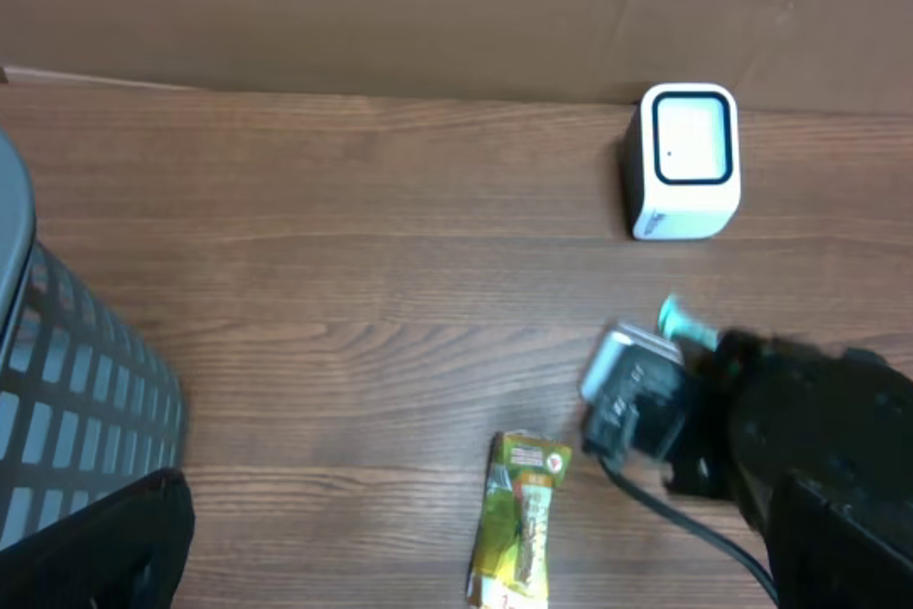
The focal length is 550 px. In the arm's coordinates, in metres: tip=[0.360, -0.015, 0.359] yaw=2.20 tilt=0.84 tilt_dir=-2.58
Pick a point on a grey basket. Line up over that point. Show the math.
Grey basket: pixel (56, 408)
Spot straight below the gripper: (434, 519)
Error right in the image: about -0.184 m
Error up in the image: about 0.046 m
Image right, in the arm's axes = (cos(yaw), sin(yaw)) = (cos(2.20), sin(2.20)) = (-0.589, 0.808)
Image up, in the arm's axes = (-sin(yaw), cos(yaw)) = (-0.808, -0.589)
Move = error right * image right + error up * image up = -0.184 * (-0.589, 0.808) + 0.046 * (-0.808, -0.589) = (0.071, -0.176) m
New position = tip + move = (0.360, -0.015) + (0.071, -0.176) = (0.431, -0.191) m
Length of the move = sqrt(0.071^2 + (-0.176)^2) = 0.190 m
Lined up before moving (within 0.02 m)? 0.190 >= 0.02, so no
